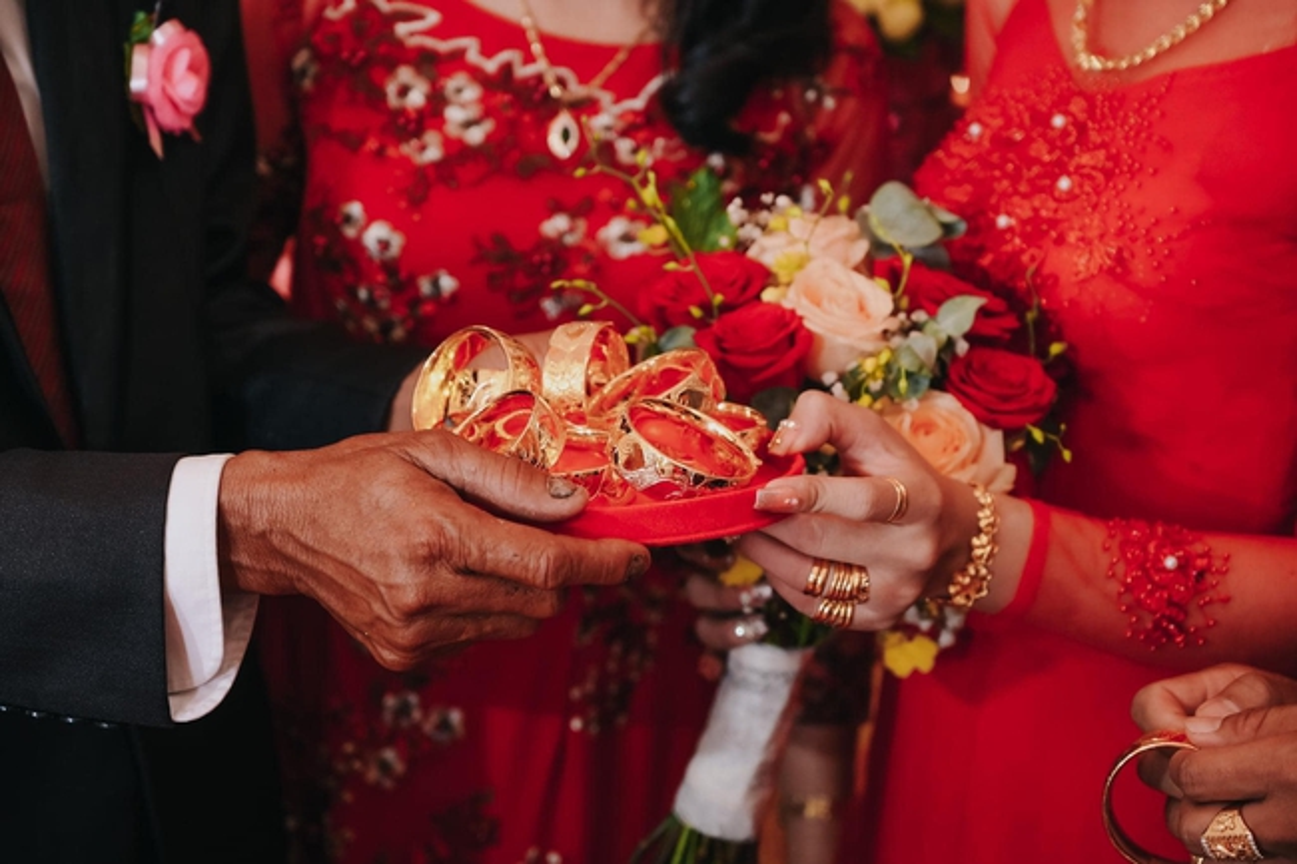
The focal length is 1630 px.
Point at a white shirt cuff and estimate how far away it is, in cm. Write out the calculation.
Position in the image: (200, 595)
Endpoints: (194, 457), (204, 713)
Size in pixels = sqrt((204 - 194)**2 + (713 - 457)**2) = 256 px
True size ~ 10.9 cm
Distance from the camera = focal length * true size / size in pixels = 1630 * 10.9 / 256 = 69.4 cm
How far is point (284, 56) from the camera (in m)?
0.947
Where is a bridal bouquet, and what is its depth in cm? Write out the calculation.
Position in the image: (837, 346)
Endpoints: (753, 855), (884, 184)
Size in pixels = sqrt((884 - 753)**2 + (855 - 184)**2) = 684 px
True size ~ 31.9 cm
Distance from the camera = focal length * true size / size in pixels = 1630 * 31.9 / 684 = 76.0 cm
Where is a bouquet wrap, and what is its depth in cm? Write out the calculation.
Position in the image: (739, 743)
Endpoints: (707, 835), (773, 645)
Size in pixels = sqrt((773 - 707)**2 + (835 - 645)**2) = 201 px
True size ~ 10.3 cm
Distance from the camera = focal length * true size / size in pixels = 1630 * 10.3 / 201 = 83.5 cm
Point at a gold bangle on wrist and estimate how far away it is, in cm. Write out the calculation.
Position in the image: (976, 563)
Endpoints: (956, 607), (994, 497)
Size in pixels = sqrt((994 - 956)**2 + (607 - 497)**2) = 116 px
True size ~ 5.3 cm
Distance from the camera = focal length * true size / size in pixels = 1630 * 5.3 / 116 = 74.5 cm
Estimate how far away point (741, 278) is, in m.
0.750
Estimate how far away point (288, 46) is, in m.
0.945
